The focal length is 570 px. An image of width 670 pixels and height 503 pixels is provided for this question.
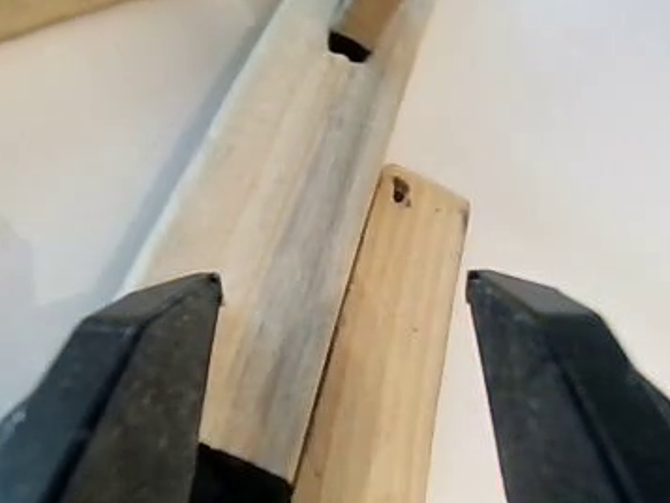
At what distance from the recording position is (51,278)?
0.363ft

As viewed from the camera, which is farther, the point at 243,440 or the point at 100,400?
the point at 243,440

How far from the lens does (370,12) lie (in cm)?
14.2

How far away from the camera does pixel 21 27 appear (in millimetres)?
131

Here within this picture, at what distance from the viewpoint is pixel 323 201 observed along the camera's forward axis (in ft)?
0.41

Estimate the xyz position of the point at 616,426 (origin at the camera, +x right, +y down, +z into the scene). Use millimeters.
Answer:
(30, 19, 59)

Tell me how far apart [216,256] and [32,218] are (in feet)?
0.12

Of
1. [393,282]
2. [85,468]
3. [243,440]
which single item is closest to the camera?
[85,468]

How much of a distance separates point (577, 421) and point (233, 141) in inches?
3.57

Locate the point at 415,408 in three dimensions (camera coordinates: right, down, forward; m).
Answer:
(0.017, 0.033, 0.117)

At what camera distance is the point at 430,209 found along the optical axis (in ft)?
0.47

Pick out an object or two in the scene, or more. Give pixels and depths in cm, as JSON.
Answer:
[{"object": "loose crossbar", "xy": [372, 372], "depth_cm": 11.8}]

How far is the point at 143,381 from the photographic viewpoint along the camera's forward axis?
0.232 feet

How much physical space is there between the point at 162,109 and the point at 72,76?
0.02m

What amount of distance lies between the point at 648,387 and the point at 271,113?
9.8cm

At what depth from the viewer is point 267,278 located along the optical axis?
11.4 centimetres

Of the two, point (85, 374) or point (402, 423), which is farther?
point (402, 423)

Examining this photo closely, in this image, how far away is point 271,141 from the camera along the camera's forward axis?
12.8 cm
